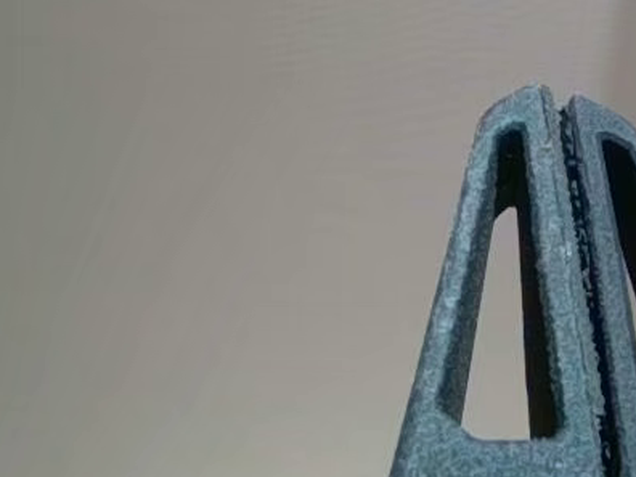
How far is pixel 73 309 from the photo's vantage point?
2.375ft

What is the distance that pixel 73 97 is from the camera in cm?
61.8

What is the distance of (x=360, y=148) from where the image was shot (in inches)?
23.88

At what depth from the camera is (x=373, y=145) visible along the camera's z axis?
604mm

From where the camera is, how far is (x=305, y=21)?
0.562 meters

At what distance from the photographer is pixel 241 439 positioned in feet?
2.557

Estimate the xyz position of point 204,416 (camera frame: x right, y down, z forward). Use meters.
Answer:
(-0.075, 0.125, 0.770)

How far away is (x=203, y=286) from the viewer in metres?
0.693

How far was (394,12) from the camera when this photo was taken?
548 millimetres

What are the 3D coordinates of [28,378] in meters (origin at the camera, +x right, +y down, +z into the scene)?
(-0.197, 0.096, 0.774)

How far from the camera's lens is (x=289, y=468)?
2.599 ft
